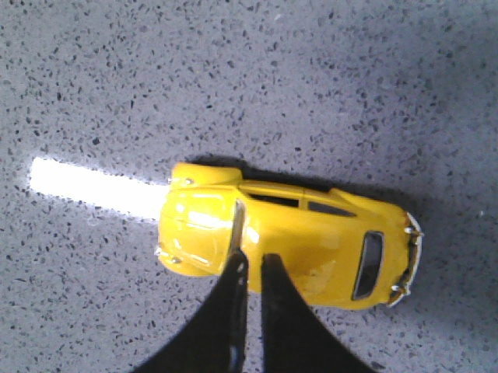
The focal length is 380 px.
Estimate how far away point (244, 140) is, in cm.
17.4
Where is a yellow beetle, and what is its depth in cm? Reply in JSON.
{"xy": [348, 248], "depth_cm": 13.8}
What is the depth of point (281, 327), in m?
0.076
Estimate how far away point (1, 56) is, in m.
0.183
